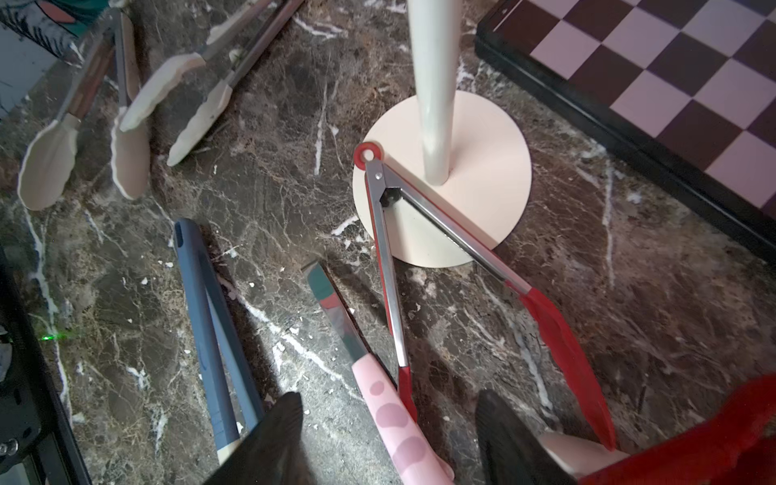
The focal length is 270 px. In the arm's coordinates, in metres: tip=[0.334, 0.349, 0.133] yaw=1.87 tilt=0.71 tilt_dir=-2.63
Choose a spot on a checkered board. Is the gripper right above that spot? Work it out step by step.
Checkered board: pixel (675, 63)
Where the gripper would land: (409, 364)
Error right in the picture ≈ 0.174 m
Error up in the picture ≈ 0.177 m
Picture right, in the arm's axes = (cos(yaw), sin(yaw)) = (cos(1.87), sin(1.87)) = (-0.295, 0.956)
Picture up, in the arm's axes = (-sin(yaw), cos(yaw)) = (-0.956, -0.295)
Move = error right × picture right + error up × picture up = 0.174 × (-0.295, 0.956) + 0.177 × (-0.956, -0.295) = (-0.221, 0.114) m
New position = tip + move = (0.334, 0.349) + (-0.221, 0.114) = (0.113, 0.463) m
Length of the move = √((-0.221)² + 0.114²) = 0.249 m
Lined up (within 0.02 m)? 0.249 ≥ 0.02, so no
